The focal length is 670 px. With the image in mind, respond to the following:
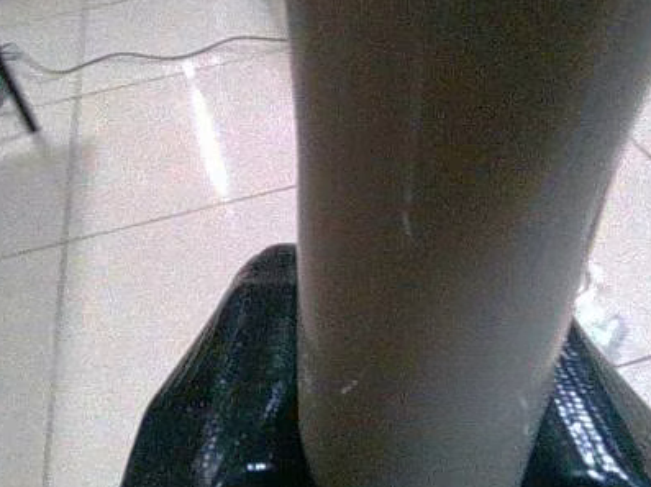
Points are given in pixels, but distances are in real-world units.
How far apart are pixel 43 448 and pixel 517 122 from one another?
959 mm

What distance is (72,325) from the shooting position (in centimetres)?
102.4

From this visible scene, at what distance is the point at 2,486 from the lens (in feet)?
2.820

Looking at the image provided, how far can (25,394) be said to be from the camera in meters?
0.947

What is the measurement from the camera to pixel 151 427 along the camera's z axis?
6.3 cm

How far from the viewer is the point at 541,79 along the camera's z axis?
0.053 m

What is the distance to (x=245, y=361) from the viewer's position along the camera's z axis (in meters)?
0.061

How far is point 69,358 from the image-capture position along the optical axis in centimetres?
98.3

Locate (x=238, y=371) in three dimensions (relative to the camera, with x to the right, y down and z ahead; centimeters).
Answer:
(-0.8, 1.1, 6.0)

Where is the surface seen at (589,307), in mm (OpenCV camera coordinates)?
(367, 88, 939)

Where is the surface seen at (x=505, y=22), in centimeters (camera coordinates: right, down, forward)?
(1.4, -1.7, 5.1)

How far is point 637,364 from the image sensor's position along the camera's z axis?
0.871 metres

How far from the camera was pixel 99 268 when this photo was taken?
110.4cm
